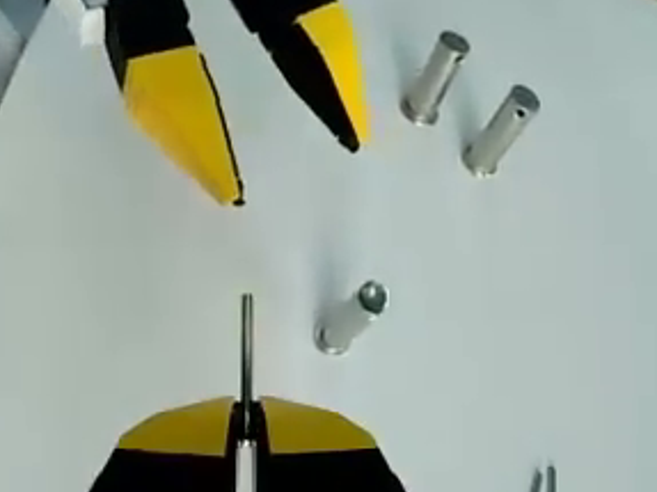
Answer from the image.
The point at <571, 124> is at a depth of 0.35 m.
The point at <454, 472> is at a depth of 0.22 m.
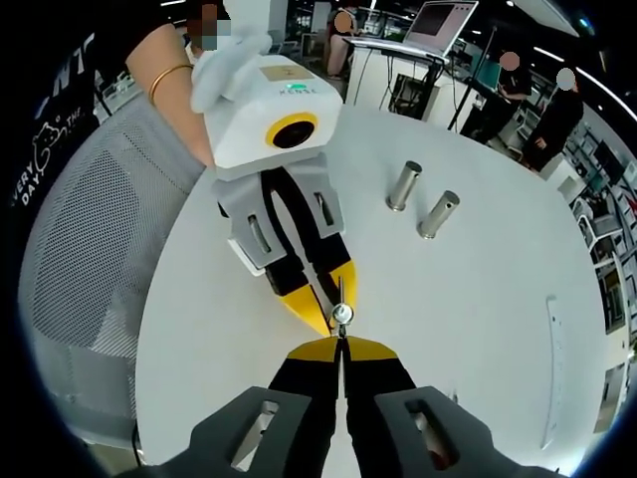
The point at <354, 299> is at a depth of 0.15 m.
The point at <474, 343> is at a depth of 0.17 m.
